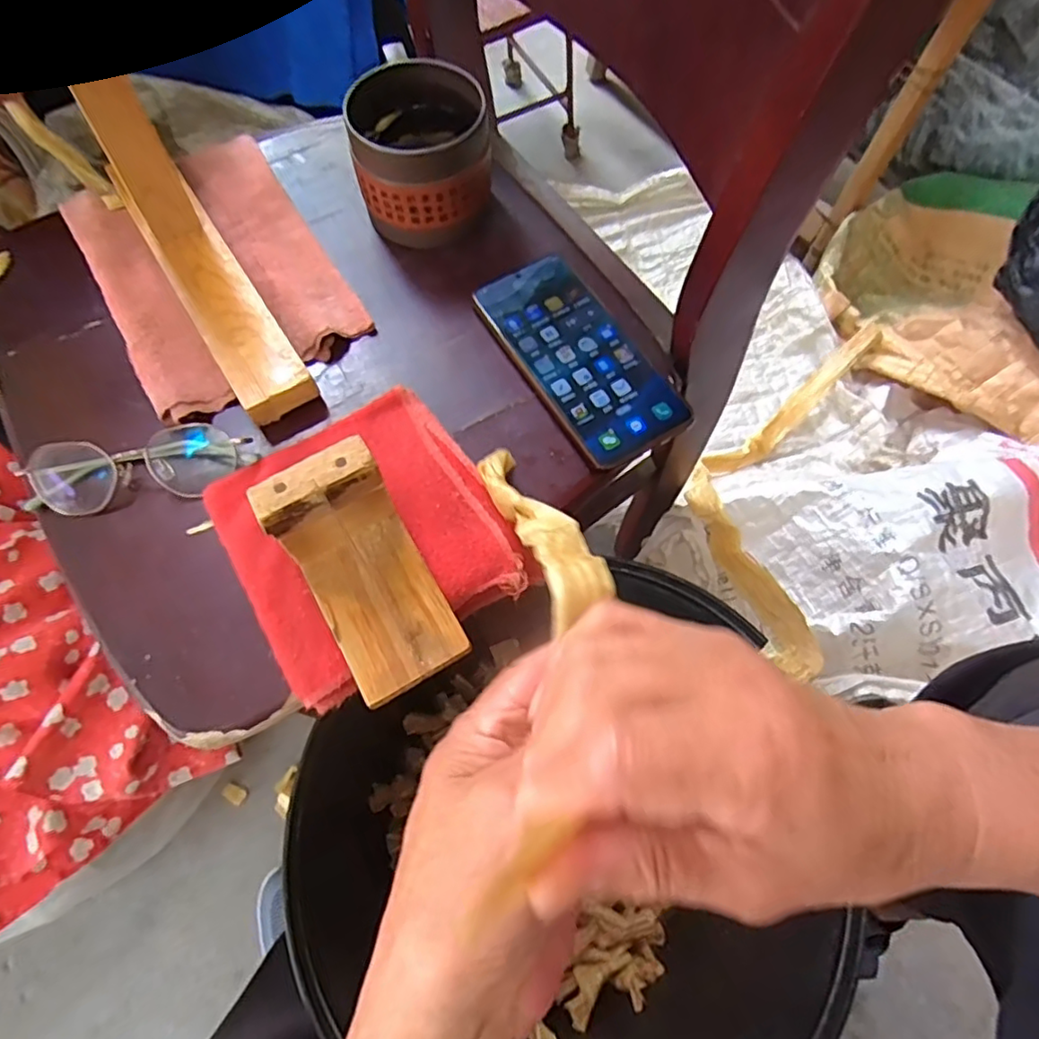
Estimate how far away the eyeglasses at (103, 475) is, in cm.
37.6
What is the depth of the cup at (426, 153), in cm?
43.9
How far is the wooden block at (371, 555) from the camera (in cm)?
30.9
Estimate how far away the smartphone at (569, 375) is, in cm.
41.3
